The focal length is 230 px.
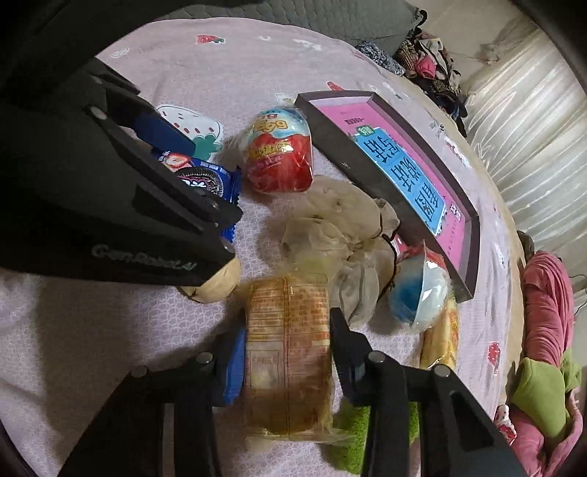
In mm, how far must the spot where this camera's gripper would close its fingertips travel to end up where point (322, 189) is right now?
78

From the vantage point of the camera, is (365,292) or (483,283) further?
(483,283)

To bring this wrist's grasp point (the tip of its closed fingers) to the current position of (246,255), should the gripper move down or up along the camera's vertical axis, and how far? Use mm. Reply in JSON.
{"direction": "up", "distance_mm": 37}

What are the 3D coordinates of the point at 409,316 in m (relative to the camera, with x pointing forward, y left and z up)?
(0.129, -0.077, -0.039)

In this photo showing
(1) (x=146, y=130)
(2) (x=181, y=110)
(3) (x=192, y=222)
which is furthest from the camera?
(2) (x=181, y=110)

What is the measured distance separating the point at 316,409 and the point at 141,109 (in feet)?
0.56

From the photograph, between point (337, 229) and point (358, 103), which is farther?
point (358, 103)

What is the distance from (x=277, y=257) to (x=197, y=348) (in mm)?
72

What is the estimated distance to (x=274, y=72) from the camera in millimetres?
248

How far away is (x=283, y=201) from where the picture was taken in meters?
0.16

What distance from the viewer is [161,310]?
9.8 cm

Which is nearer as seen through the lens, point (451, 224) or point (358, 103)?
point (451, 224)

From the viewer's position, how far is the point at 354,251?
0.13 meters

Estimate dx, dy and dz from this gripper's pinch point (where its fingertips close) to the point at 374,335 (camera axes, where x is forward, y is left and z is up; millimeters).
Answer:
(18, -59, -20)

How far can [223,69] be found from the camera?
0.20 metres

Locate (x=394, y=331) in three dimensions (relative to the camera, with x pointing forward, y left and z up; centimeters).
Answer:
(15.6, -8.1, -5.9)

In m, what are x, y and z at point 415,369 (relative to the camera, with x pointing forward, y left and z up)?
(0.070, -0.049, -0.044)

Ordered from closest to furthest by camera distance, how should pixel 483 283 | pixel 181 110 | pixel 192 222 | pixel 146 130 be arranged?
pixel 192 222
pixel 146 130
pixel 181 110
pixel 483 283

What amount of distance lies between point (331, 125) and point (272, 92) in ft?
0.33

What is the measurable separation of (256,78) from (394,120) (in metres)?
0.25

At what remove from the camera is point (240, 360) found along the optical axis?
8.6 centimetres

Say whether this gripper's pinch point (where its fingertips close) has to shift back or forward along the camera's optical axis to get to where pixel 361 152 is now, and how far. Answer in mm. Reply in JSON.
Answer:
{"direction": "forward", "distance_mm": 66}

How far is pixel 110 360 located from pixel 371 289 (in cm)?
15.2

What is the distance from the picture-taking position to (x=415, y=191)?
26.8cm

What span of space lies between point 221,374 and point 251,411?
29 mm

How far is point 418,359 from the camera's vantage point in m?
0.15

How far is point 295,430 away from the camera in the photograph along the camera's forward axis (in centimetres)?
7.4
